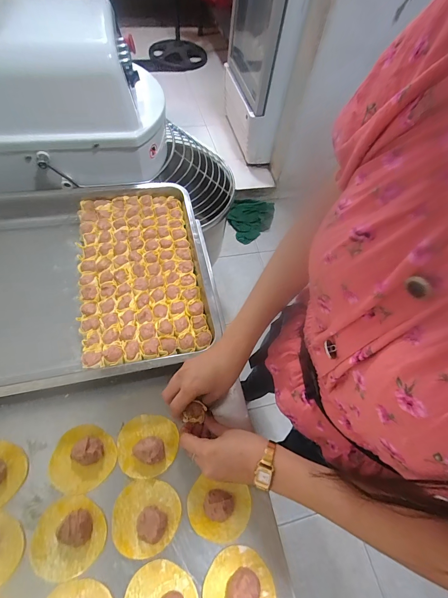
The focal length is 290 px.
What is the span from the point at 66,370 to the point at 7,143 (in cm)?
46.5

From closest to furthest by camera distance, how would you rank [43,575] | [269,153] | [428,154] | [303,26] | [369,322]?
[428,154] < [369,322] < [43,575] < [303,26] < [269,153]

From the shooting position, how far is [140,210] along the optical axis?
583 millimetres

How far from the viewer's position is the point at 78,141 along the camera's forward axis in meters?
0.607

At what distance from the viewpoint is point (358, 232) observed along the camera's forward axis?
0.207 m

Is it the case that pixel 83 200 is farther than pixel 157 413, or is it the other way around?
pixel 83 200

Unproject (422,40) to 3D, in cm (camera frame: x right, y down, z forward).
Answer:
(13.3, -17.3, 19.7)

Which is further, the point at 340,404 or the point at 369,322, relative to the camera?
the point at 340,404

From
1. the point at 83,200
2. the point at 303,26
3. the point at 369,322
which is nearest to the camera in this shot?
the point at 369,322

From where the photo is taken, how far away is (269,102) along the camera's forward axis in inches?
60.30

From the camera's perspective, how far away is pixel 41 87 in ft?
1.714

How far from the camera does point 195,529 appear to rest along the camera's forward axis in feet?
1.211

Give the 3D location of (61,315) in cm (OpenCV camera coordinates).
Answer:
(-27.8, 2.8, 50.3)

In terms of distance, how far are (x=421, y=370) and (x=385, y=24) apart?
1.599 m

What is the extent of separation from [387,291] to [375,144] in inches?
4.40

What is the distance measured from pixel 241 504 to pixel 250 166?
1.782m

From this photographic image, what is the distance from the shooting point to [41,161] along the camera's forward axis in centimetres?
59.8

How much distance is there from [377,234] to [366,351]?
0.274 feet

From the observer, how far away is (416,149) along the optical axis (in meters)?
0.188

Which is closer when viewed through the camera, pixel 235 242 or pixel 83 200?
pixel 83 200

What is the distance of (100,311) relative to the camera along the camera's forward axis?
18.76 inches

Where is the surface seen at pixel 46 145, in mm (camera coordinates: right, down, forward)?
(-359, -310, 592)

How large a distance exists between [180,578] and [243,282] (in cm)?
125.9
